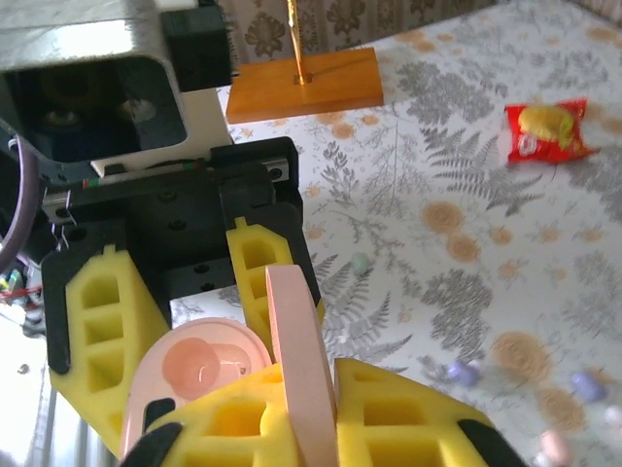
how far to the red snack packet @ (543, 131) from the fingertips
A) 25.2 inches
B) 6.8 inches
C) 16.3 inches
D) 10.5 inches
C) 16.3 inches
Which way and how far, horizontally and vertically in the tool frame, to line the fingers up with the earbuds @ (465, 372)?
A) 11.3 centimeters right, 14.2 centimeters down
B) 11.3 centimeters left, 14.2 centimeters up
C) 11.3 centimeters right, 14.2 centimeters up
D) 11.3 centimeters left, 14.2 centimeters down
A) 11.3 centimeters right, 14.2 centimeters down
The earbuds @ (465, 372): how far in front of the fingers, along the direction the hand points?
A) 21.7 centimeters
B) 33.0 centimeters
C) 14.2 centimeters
C) 14.2 centimeters
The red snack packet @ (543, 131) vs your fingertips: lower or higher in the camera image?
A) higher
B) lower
A) higher
